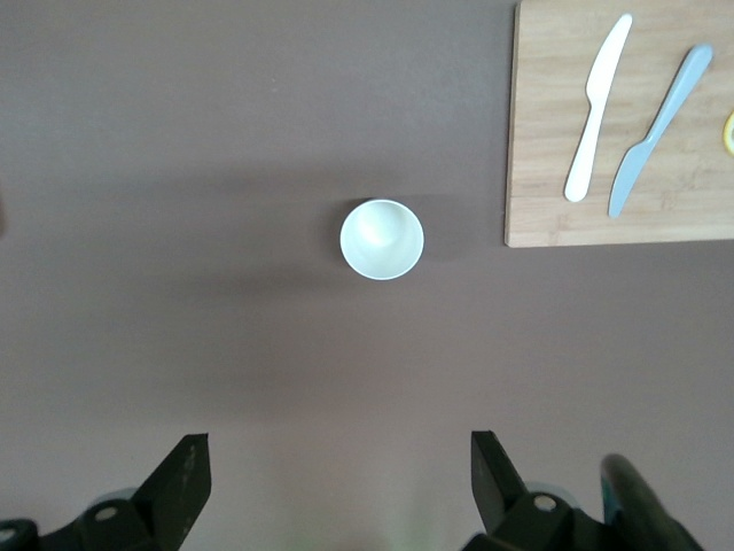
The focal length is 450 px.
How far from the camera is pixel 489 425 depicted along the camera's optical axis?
1.854ft

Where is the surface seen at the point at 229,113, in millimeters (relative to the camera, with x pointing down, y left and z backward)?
(-167, 142, -450)

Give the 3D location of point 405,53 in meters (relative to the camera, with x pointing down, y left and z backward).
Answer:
(-0.219, -0.035, -0.432)

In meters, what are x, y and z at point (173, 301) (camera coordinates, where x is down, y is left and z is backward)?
(0.028, 0.227, -0.514)

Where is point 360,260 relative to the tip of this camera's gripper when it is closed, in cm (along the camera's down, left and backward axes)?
(-7.7, -0.2, -26.8)

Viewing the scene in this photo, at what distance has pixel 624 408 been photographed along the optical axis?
557 millimetres

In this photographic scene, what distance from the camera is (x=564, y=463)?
0.583 meters

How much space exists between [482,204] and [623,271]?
18.2 centimetres

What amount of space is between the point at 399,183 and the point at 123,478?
534mm

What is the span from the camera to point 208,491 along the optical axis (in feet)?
0.481

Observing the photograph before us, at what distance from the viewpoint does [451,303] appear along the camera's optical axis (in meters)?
0.514

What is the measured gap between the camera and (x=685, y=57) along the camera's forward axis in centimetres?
41.9

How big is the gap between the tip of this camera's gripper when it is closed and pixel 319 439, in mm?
438

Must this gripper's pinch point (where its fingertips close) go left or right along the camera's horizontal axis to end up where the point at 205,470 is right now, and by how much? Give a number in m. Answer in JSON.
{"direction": "left", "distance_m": 0.043}

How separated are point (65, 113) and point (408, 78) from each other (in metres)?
0.351

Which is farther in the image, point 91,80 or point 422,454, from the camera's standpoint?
point 422,454

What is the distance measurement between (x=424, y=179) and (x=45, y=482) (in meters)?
0.640

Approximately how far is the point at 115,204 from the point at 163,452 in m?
0.326

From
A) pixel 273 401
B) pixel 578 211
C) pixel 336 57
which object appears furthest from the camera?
pixel 273 401

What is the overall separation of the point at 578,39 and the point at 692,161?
0.173 meters

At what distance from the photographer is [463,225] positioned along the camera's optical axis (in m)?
0.486

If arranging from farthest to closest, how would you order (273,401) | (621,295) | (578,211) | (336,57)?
(273,401) > (621,295) > (578,211) > (336,57)

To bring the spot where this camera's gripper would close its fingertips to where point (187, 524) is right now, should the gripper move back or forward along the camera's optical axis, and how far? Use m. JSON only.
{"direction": "back", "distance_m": 0.034}

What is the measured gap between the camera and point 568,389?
1.799 ft

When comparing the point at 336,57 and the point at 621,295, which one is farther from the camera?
the point at 621,295

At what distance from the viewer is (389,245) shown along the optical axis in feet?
1.511

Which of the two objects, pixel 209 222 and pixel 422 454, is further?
pixel 422 454
